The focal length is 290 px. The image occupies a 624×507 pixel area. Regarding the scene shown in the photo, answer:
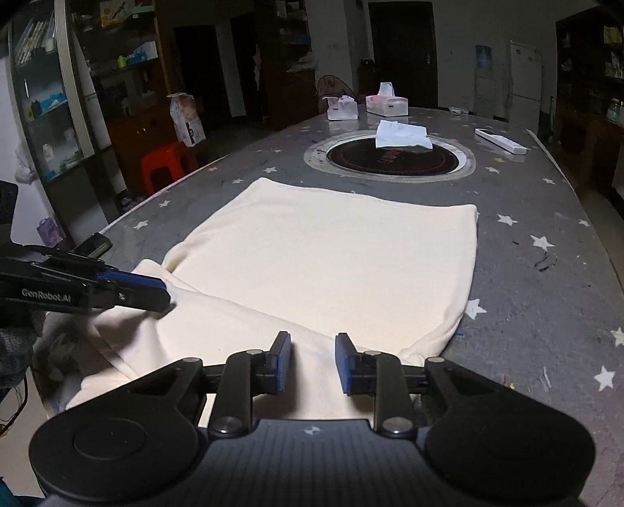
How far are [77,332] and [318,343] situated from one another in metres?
0.24

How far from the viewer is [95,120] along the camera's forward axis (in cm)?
127.9

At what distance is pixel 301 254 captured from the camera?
0.834 feet

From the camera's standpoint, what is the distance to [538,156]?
0.45m

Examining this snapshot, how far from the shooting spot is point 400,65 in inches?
143.25

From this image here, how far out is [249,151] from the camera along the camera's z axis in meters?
0.58

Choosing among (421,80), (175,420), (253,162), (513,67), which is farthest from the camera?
(421,80)

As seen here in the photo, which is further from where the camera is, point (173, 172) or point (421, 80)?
point (421, 80)

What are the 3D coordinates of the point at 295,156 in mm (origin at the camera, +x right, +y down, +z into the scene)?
(-31, -208, 502)

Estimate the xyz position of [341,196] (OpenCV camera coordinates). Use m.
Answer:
(0.034, -0.086, 0.328)

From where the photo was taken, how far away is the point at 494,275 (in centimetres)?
21.3

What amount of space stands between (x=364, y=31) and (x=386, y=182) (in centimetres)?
478.9

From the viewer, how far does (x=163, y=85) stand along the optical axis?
1816 millimetres

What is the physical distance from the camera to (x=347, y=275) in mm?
226

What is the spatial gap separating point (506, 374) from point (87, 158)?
6.351 ft

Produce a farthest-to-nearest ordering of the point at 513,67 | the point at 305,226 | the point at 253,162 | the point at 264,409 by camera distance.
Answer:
the point at 513,67, the point at 253,162, the point at 305,226, the point at 264,409

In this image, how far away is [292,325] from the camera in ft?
0.57

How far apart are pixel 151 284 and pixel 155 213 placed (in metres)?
0.26

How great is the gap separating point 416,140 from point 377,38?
4.63 meters

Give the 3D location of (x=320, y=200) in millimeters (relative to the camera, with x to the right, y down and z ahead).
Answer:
(10, -81, 327)

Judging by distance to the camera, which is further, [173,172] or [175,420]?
[173,172]

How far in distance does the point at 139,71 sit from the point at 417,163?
2.50m

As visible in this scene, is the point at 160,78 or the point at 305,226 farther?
the point at 160,78
